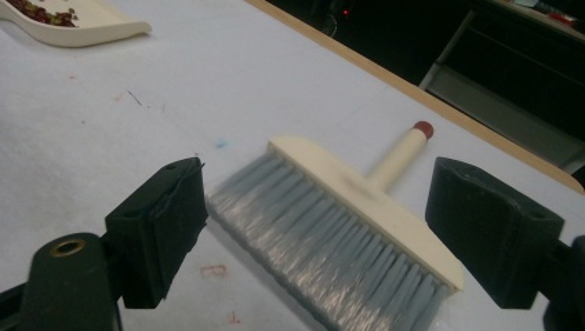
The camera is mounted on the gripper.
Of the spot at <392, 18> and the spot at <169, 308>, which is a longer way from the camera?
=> It's the spot at <392, 18>.
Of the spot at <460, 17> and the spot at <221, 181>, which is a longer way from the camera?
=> It's the spot at <460, 17>.
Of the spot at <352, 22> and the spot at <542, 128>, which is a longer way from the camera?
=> It's the spot at <352, 22>.
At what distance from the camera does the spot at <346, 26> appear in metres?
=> It's 1.9 metres away.
